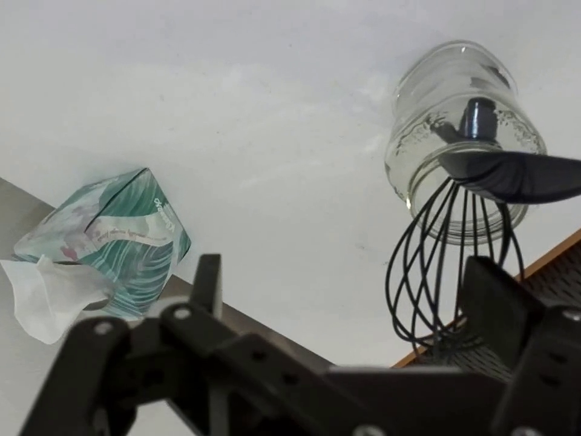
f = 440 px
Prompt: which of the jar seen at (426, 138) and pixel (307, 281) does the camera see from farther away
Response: pixel (307, 281)

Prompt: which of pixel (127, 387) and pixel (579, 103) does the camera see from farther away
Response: pixel (579, 103)

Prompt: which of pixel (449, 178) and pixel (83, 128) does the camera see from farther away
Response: pixel (83, 128)

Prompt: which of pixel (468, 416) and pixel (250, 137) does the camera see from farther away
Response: pixel (250, 137)

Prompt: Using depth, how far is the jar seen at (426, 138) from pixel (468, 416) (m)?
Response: 0.203

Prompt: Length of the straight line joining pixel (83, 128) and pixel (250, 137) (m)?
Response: 0.207

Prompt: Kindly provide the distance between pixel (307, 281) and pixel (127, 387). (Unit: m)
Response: 0.456

